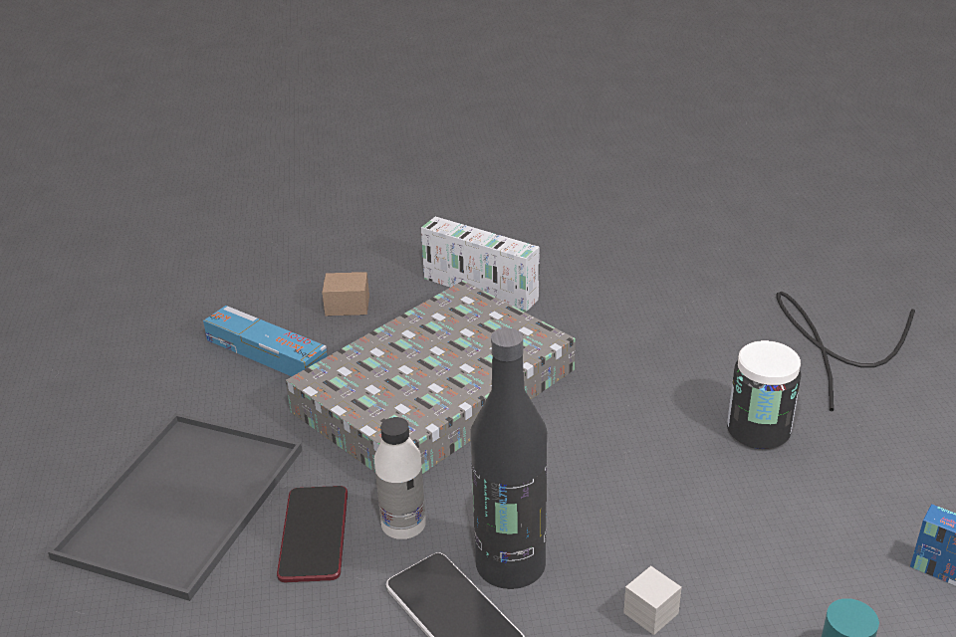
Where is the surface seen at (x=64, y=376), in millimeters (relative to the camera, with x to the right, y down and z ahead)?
(-561, 79, 1498)

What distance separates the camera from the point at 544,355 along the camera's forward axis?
4.650 feet

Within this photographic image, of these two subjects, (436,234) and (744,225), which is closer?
(436,234)

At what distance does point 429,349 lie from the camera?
1435 mm

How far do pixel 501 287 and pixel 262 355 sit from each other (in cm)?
35.4

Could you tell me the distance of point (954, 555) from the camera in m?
1.137

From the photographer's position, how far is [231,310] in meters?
1.557

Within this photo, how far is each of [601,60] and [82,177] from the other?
3.590 feet

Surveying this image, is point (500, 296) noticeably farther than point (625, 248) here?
No

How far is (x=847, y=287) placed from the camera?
63.97 inches

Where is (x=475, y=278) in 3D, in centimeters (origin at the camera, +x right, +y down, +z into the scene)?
(-0.4, -5.9, 161.5)

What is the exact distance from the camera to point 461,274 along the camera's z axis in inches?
64.04

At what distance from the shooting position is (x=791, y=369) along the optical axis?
128.1 centimetres

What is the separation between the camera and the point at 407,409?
1.336 meters

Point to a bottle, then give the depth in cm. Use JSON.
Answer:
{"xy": [509, 474], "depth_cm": 107.6}

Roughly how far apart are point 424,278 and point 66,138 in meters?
0.887

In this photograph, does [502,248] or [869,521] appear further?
[502,248]

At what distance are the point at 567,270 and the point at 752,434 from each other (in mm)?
461
